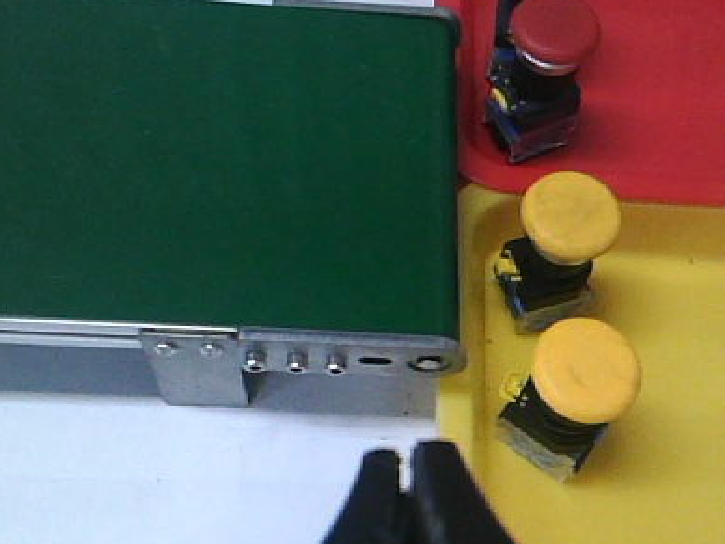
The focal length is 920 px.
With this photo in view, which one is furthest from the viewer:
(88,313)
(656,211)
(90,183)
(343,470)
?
(656,211)

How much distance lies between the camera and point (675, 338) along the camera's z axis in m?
0.394

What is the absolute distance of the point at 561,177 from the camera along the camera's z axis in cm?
34.4

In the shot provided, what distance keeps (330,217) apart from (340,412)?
0.285 ft

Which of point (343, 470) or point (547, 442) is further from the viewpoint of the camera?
point (343, 470)

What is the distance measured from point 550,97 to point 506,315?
0.098m

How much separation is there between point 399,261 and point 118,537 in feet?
0.489

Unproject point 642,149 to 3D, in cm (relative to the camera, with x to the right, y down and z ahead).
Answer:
(13.6, -5.9, 44.0)

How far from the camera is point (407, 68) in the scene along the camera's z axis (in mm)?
376

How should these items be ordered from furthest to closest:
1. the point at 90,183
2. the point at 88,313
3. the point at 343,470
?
the point at 343,470 → the point at 90,183 → the point at 88,313

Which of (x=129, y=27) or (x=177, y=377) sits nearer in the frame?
(x=177, y=377)

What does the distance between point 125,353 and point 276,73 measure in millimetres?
125

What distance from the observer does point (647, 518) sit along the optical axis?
0.357 m

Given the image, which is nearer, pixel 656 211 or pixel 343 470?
pixel 343 470

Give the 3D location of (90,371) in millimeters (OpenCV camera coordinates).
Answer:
(-111, 41, 383)

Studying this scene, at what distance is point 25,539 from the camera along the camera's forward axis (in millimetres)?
351

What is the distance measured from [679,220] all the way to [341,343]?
0.174 metres

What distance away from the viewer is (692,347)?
39.2 centimetres

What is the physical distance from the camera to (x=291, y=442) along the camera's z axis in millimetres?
372

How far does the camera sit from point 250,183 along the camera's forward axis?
1.137 ft

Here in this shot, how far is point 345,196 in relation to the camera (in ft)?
1.135

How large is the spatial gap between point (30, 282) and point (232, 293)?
68 mm

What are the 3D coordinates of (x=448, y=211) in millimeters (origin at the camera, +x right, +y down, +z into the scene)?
(33, -23, 347)
